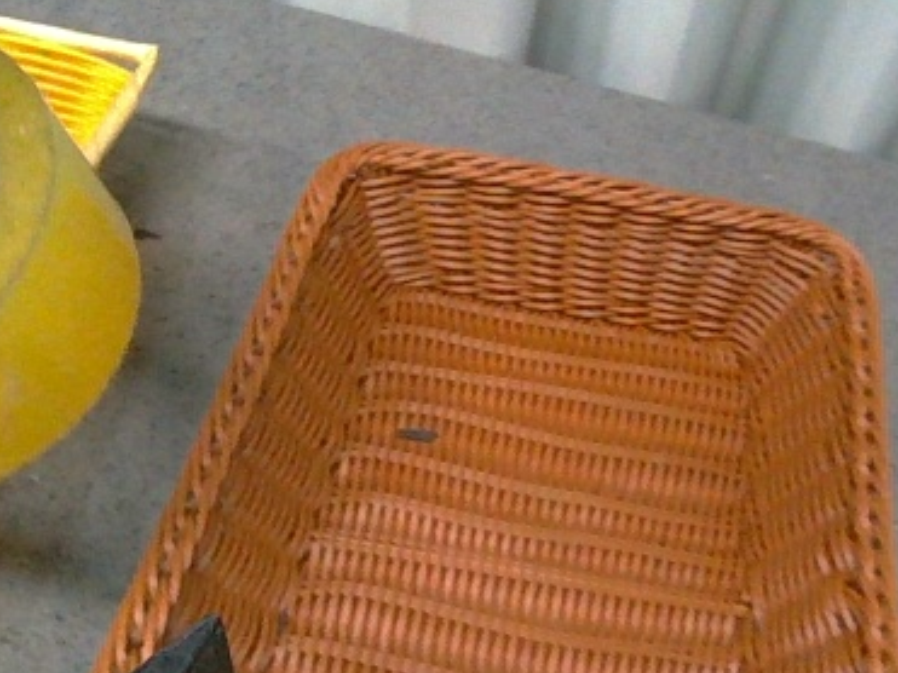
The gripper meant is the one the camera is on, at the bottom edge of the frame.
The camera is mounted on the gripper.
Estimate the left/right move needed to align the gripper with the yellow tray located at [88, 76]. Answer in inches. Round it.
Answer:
9 inches left
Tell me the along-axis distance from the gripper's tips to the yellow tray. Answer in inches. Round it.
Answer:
Approximately 15 inches
